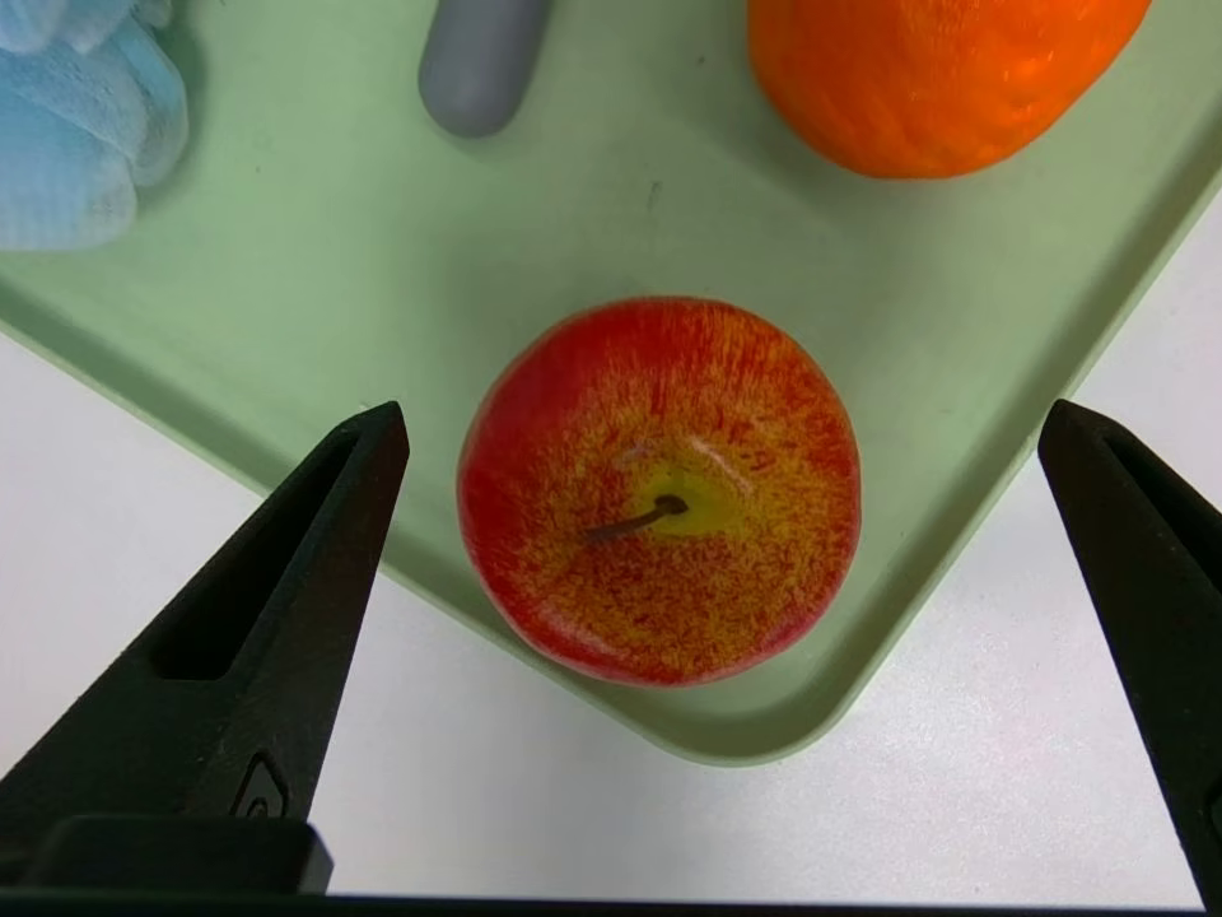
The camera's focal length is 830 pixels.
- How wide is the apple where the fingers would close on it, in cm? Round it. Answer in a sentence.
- The span of the apple from edge to edge is 7 centimetres.
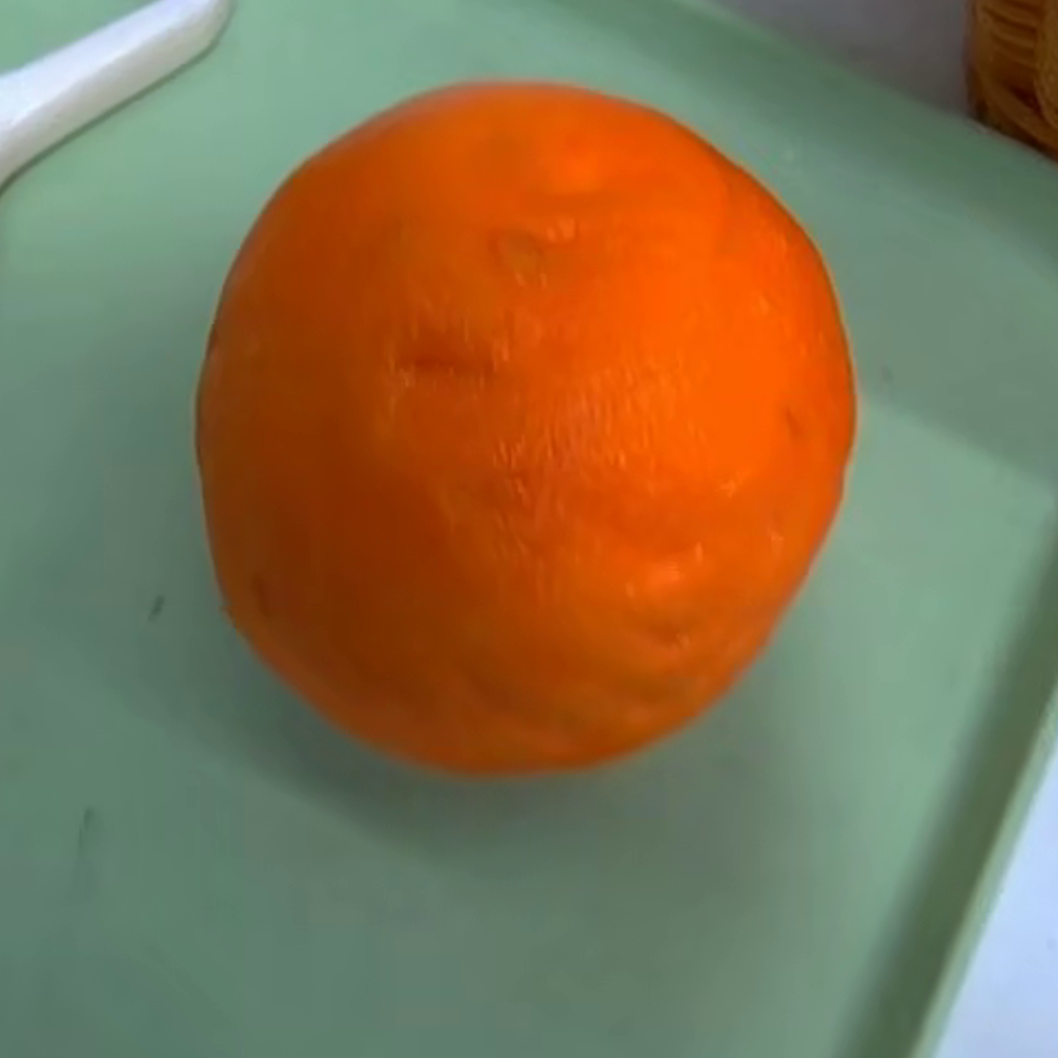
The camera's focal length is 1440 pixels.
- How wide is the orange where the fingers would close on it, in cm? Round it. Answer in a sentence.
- The span of the orange from edge to edge is 7 centimetres.
